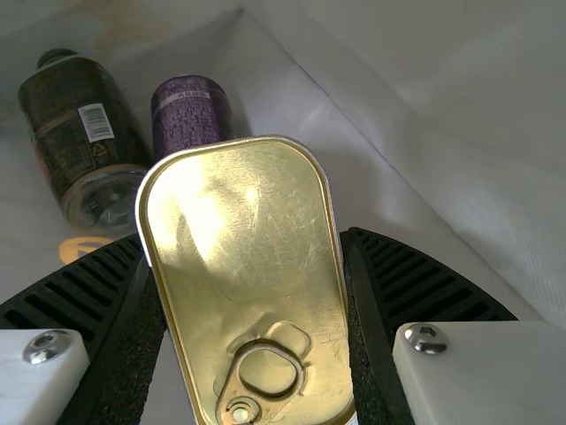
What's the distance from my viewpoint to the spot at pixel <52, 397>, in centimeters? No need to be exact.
5
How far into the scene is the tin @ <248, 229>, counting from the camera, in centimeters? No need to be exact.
10
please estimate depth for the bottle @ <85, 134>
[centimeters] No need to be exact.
22
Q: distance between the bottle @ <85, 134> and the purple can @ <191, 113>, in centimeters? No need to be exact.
7
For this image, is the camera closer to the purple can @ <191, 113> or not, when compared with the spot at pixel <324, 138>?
yes
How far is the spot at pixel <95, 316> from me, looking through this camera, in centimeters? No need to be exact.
8
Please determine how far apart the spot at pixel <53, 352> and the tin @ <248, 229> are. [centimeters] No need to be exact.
5
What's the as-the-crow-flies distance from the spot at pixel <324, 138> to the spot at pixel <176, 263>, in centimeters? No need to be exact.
18
